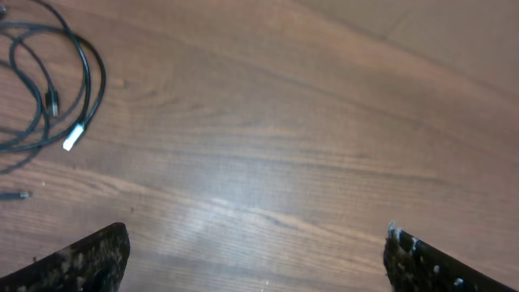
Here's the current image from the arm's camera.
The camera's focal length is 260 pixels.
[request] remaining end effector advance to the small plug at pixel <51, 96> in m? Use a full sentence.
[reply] The forward offset of the small plug at pixel <51, 96> from the gripper's fingertips along the gripper's axis is 0.216m.
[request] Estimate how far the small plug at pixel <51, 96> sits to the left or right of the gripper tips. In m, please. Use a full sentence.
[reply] To line the gripper up with the small plug at pixel <51, 96>, it needs to move 0.234m left.
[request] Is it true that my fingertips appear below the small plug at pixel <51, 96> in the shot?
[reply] Yes.
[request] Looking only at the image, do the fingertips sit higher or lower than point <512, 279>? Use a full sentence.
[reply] The fingertips are higher in the image.
